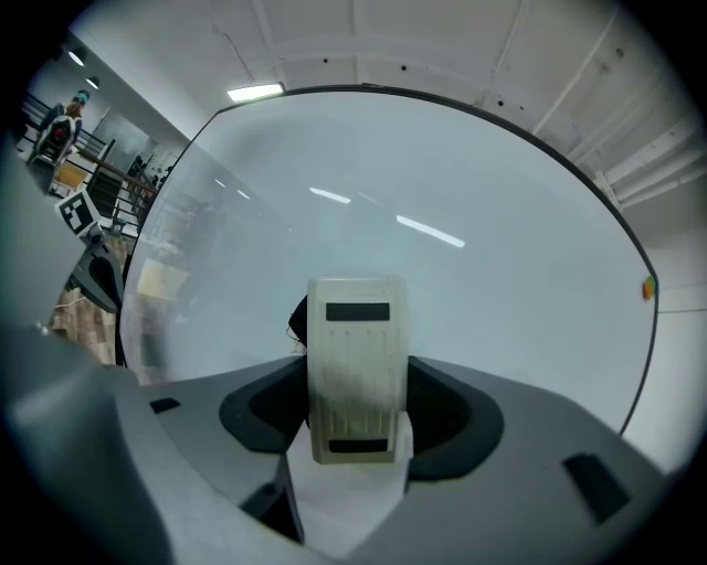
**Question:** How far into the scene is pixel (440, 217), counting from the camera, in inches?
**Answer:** Around 5.3 inches.

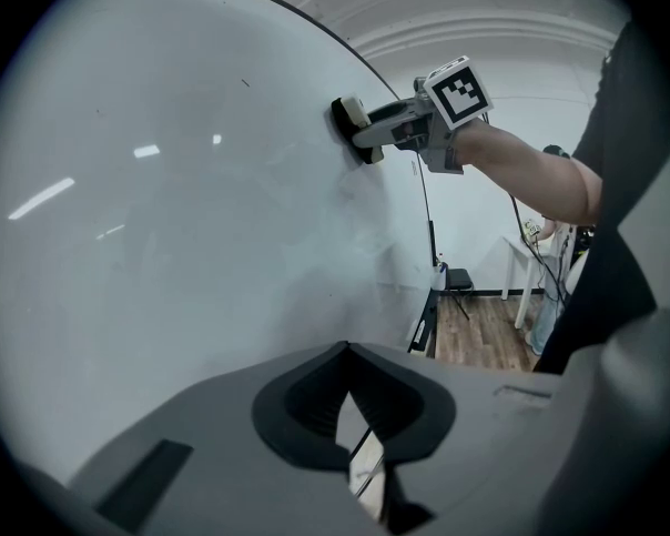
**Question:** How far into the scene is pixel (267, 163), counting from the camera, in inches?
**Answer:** Around 5.4 inches.

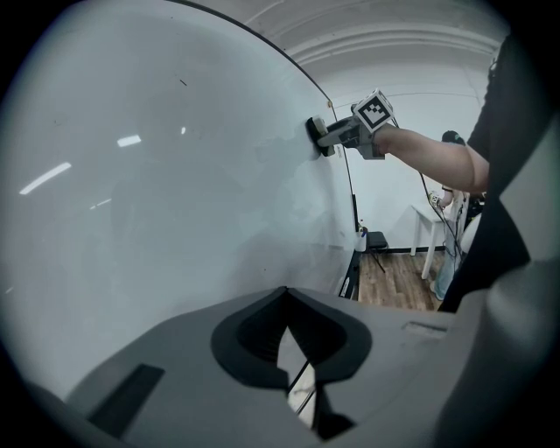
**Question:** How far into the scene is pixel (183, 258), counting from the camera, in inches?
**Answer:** Around 4.0 inches.

